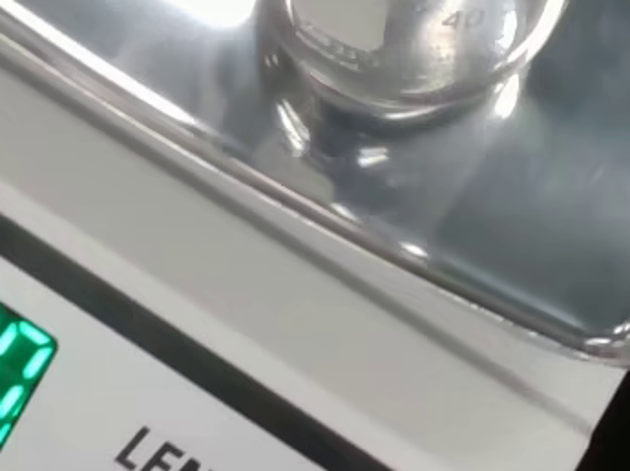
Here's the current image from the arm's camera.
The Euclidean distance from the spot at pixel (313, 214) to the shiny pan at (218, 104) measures 2.4 centimeters.
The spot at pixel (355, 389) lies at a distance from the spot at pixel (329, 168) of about 3.6 centimeters.
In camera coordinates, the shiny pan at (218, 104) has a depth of 18.2 centimeters.
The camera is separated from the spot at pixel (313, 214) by 17.8 centimeters.
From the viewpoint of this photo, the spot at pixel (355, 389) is 18.1 centimeters away.
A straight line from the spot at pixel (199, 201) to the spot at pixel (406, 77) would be 4.0 centimeters long.
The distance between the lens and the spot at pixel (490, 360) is 18.5 centimeters.
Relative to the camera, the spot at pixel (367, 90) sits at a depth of 18.7 centimeters.
